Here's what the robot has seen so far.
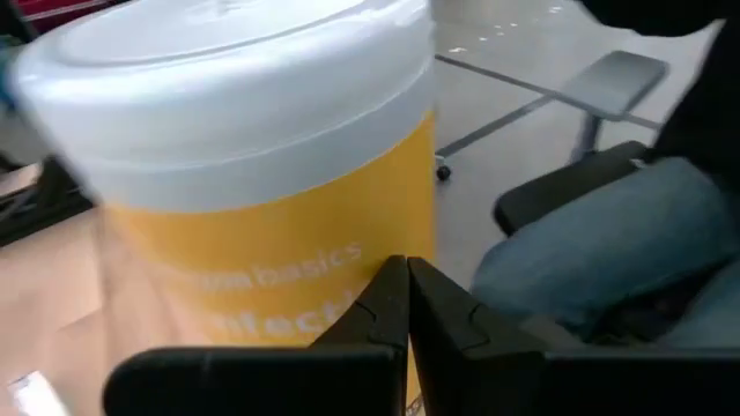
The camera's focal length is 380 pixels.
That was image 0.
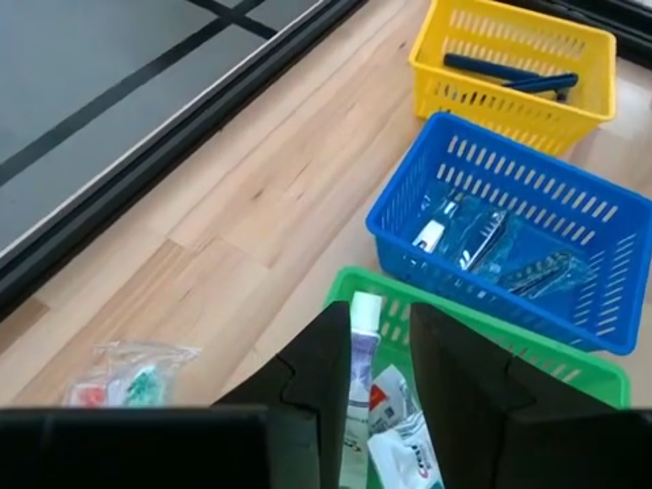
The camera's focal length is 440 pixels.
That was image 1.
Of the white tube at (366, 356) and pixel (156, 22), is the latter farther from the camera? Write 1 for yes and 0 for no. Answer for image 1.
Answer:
1
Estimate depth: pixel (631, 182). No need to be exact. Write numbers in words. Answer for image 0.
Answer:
Fifty centimetres.
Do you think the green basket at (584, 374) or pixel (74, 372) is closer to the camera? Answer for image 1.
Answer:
The green basket at (584, 374).
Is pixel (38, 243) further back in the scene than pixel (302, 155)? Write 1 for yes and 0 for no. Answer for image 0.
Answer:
1
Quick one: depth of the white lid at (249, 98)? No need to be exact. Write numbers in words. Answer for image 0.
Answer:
Eight centimetres.
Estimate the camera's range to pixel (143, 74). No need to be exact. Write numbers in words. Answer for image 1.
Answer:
One hundred sixty-one centimetres.
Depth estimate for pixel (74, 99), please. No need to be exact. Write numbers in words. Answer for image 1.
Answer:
One hundred fifty-two centimetres.
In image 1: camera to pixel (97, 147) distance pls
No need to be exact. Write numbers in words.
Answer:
One hundred forty-two centimetres.
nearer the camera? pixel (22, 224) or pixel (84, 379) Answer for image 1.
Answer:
Pixel (84, 379).
